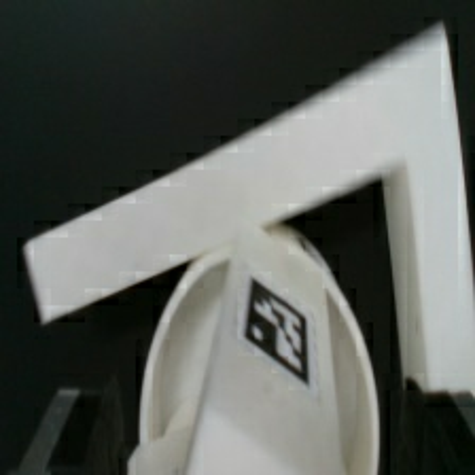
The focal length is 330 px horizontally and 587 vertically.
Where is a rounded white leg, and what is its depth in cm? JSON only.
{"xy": [251, 361], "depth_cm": 8.7}
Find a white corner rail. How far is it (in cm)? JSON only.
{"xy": [255, 181], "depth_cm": 13.2}
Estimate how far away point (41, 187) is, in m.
0.168
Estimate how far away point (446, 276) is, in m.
0.134
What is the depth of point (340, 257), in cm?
16.3
